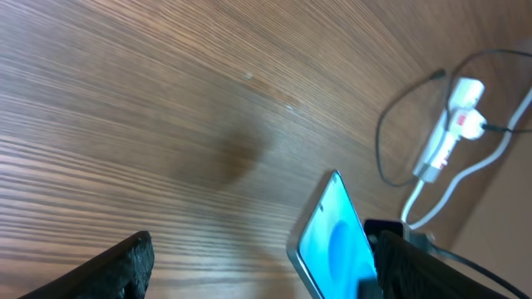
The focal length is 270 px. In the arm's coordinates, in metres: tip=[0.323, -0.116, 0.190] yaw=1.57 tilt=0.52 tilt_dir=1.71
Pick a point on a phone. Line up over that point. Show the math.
Phone: at (329, 252)
Going straight down, the gripper lands at: (161, 114)
Gap right in the image ≈ 0.060 m
Gap up in the image ≈ -0.052 m
Image right, in the arm's axes = (cos(yaw), sin(yaw)) = (cos(1.57), sin(1.57)) = (0.001, 1.000)
Image up, in the arm's axes = (-sin(yaw), cos(yaw)) = (-1.000, 0.001)
Move = gap right · image right + gap up · image up = 0.060 · (0.001, 1.000) + (-0.052) · (-1.000, 0.001) = (0.052, 0.060) m
Target = tip + move = (0.323, -0.116) + (0.052, 0.060) = (0.375, -0.056) m
Distance to move = √(0.052² + 0.060²) = 0.079 m
Lined up before the move (within 0.02 m)? 0.079 ≥ 0.02, so no
